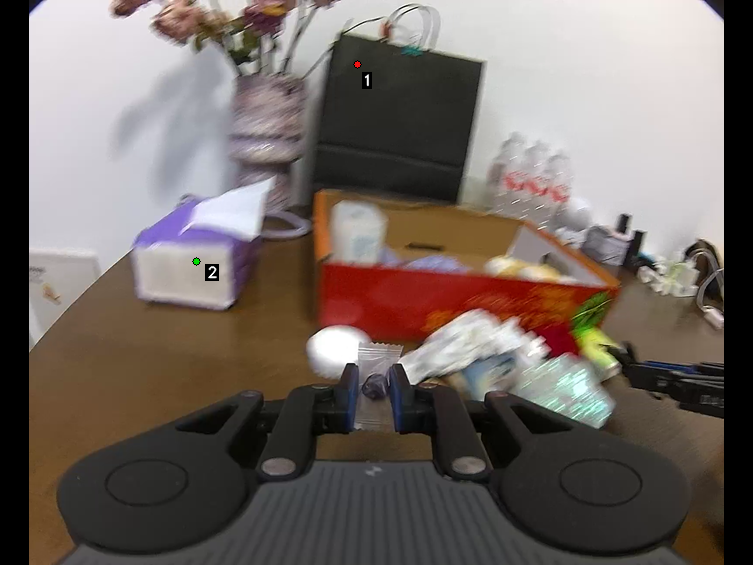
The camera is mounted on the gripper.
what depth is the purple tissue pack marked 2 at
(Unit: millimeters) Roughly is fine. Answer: 241 mm.
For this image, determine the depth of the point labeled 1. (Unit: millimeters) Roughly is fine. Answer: 415 mm.
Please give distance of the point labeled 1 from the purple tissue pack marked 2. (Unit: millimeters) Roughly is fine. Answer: 390 mm.
